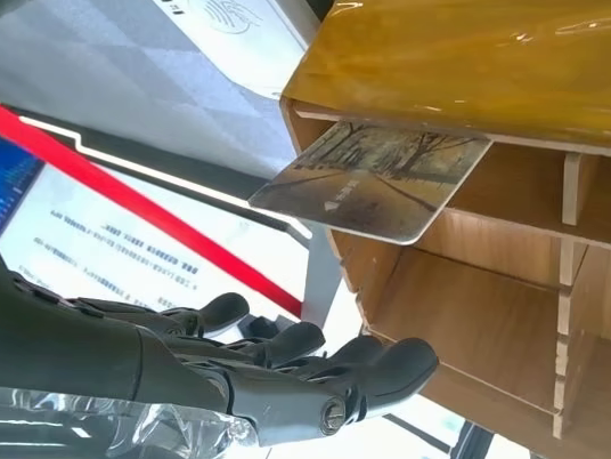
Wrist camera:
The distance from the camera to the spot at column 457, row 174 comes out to 0.13 meters.
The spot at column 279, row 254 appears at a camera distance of 3.20 meters.
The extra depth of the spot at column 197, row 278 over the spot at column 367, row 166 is 3.27 meters.
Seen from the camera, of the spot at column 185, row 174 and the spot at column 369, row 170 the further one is the spot at column 185, row 174.
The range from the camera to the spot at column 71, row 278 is 3.87 meters.
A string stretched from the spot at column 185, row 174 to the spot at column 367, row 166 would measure 3.73 meters.
